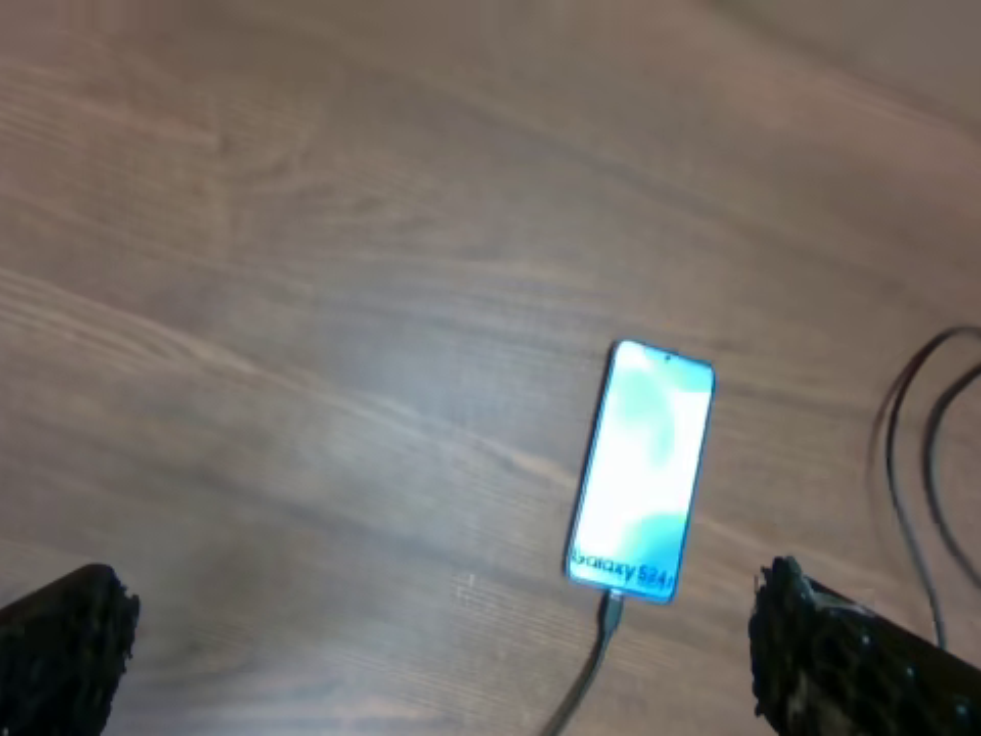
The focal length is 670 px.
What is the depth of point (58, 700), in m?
0.082
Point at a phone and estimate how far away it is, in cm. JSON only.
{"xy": [650, 418], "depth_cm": 43.3}
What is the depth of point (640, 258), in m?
0.458
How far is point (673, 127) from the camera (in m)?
0.479
